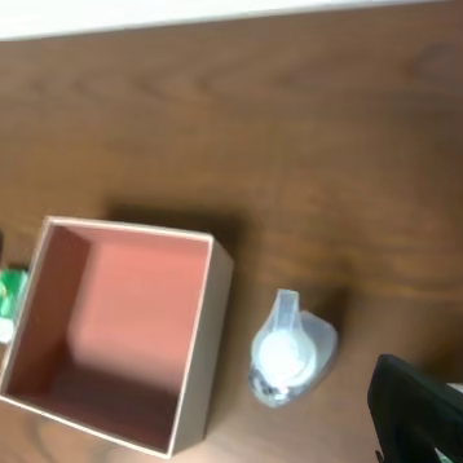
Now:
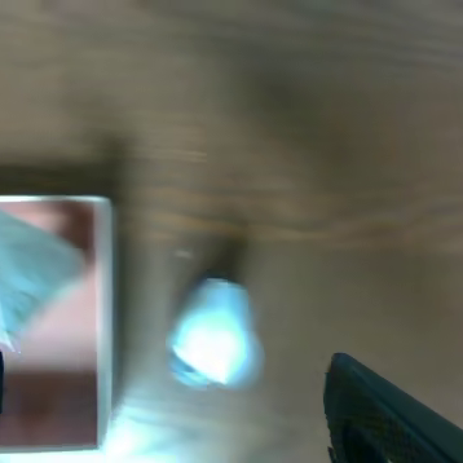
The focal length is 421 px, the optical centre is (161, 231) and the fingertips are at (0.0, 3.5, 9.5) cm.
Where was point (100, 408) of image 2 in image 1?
[176, 422]
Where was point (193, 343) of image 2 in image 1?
[268, 357]
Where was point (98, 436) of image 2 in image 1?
[170, 445]
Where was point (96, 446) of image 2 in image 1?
[166, 452]
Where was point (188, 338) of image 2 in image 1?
[264, 353]
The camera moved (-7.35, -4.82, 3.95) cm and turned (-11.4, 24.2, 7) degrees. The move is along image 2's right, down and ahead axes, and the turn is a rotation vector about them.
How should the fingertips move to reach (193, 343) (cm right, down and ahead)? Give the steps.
Match in image 1: (268, 357)
Lens distortion: small
Without the rotation = (268, 357) rotated by (11.4, -24.2, -7) degrees = (95, 265)
Parallax in x = 95 - 193 = -98 px
Pixels from centre = 95 - 161 = -66 px
Depth = (focal length * move right - pixels from centre * move ahead) / parallax = (421 * (-7.35) - (-66) * 3.95) / (-98) = (-3094.35 - (-260.7)) / (-98) = -2833.65 / (-98) = 28.9 cm
Right of the camera = (x - centre x) * depth / focal length = (193 - 161) * 28.9 / 421 = 2.2 cm
Down from the camera = (y - centre y) * depth / focal length = (343 - 231) * 28.9 / 421 = 7.7 cm
Offset = (right, down, depth) - fingertips = (2.2, 7.7, 28.9) - (0.0, 3.5, 9.5) = (2.2, 4.2, 19.4) cm
If I closed now, would that point be between the fingertips? no
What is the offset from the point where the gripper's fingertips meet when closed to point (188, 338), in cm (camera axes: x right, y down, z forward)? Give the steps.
Match in image 1: (264, 353)
Lens distortion: small
Without the rotation = (264, 353) rotated by (11.4, -24.2, -7) degrees = (91, 262)
Parallax in x = 91 - 188 = -97 px
Pixels from centre = 91 - 161 = -70 px
Depth = (focal length * move right - pixels from centre * move ahead) / parallax = (421 * (-7.35) - (-70) * 3.95) / (-97) = (-3094.35 - (-276.5)) / (-97) = -2817.85 / (-97) = 29.1 cm
Right of the camera = (x - centre x) * depth / focal length = (188 - 161) * 29.1 / 421 = 1.9 cm
Down from the camera = (y - centre y) * depth / focal length = (338 - 231) * 29.1 / 421 = 7.4 cm
Offset = (right, down, depth) - fingertips = (1.9, 7.4, 29.1) - (0.0, 3.5, 9.5) = (1.9, 3.9, 19.6) cm
If I closed now, would that point be between the fingertips? no
